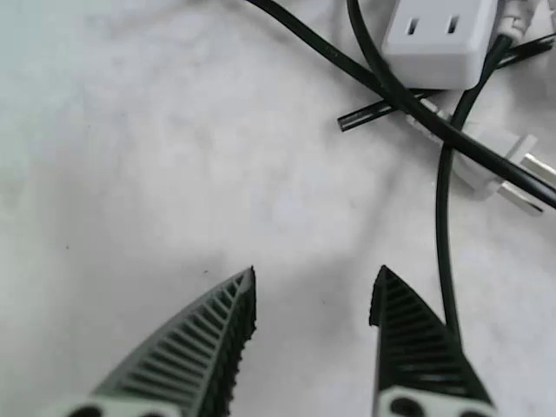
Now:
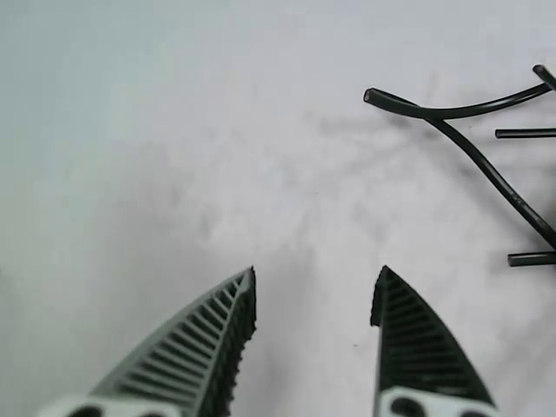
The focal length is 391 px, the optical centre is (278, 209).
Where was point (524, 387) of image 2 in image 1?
[379, 253]
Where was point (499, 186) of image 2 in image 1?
[311, 42]
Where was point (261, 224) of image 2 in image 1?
[68, 172]
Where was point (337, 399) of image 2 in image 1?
hidden
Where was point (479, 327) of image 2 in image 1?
[323, 207]
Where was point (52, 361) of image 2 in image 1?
out of view
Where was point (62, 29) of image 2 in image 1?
out of view
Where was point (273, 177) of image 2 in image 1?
[65, 111]
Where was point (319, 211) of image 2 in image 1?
[129, 135]
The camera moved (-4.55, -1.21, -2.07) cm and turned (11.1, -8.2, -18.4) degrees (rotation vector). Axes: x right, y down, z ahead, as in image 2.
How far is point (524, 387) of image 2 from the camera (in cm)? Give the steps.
Match in image 1: (379, 253)
Lens distortion: small
Corrected for the turn = (379, 253) rotated by (-11.1, 8.2, 18.4) degrees = (413, 378)
Disparity in x = 413 − 524 = -111 px
Pixels from centre = 413 − 278 = 135 px
Depth = (focal length × move right − pixels from centre × move ahead) ÷ disparity = (391 × (-4.55) − 135 × (-2.07)) ÷ (-111) = (-1779.05 − (-279.45)) ÷ (-111) = -1499.6 ÷ (-111) = 13.5 cm
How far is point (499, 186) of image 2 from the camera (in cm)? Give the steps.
Match in image 1: (311, 42)
Lens distortion: small
Corrected for the turn = (311, 42) rotated by (-11.1, 8.2, 18.4) degrees = (402, 148)
Disparity in x = 402 − 499 = -97 px
Pixels from centre = 402 − 278 = 124 px
Depth = (focal length × move right − pixels from centre × move ahead) ÷ disparity = (391 × (-4.55) − 124 × (-2.07)) ÷ (-97) = (-1779.05 − (-256.68)) ÷ (-97) = -1522.37 ÷ (-97) = 15.7 cm
